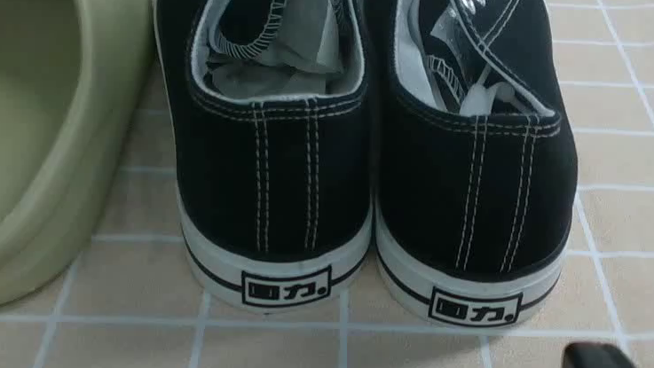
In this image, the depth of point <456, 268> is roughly 0.260 metres.
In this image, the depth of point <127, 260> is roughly 0.297 metres.
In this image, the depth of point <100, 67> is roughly 0.322 metres.
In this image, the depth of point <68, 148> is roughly 0.289 metres.
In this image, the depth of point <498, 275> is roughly 0.259 metres.
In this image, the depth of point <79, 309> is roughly 0.279 metres.
